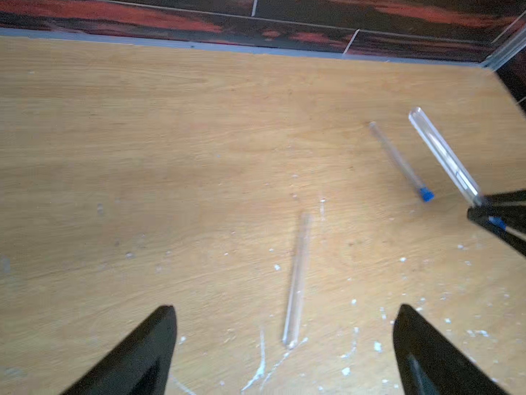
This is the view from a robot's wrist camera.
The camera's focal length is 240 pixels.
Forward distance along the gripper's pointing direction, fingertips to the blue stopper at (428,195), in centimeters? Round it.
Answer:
That'd be 29 centimeters.
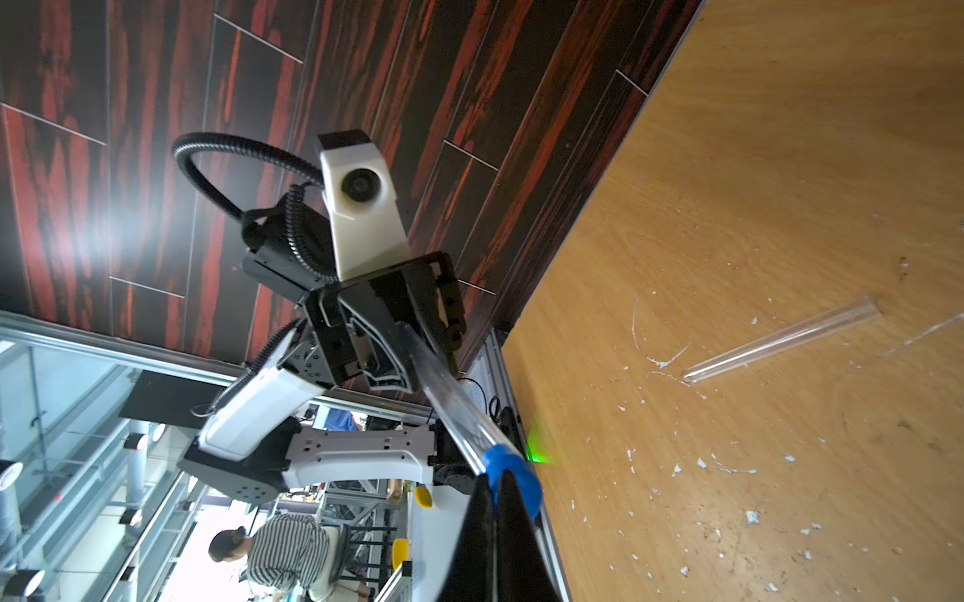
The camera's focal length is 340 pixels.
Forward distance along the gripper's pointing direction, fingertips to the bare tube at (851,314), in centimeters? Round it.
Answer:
That'd be 16 centimeters.
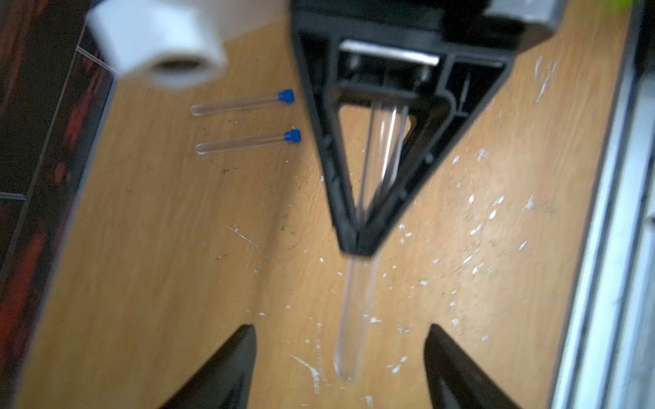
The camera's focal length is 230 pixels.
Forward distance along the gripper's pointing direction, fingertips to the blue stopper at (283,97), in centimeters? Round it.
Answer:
That'd be 29 centimeters.
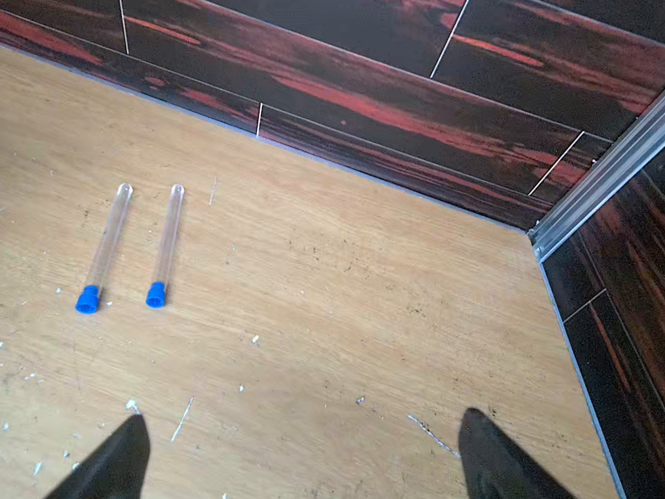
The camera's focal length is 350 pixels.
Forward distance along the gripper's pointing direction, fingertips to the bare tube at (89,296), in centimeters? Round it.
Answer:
That'd be 19 centimeters.
